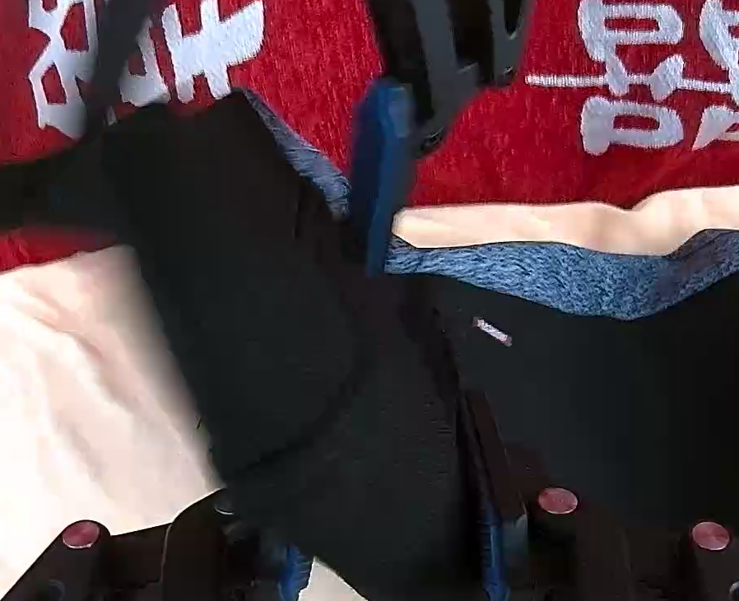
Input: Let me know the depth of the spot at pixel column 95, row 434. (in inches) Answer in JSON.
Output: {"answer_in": 10.4}
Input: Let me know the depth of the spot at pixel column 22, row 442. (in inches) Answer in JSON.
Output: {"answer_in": 10.6}
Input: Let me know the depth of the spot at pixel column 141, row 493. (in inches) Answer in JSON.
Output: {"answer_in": 9.3}
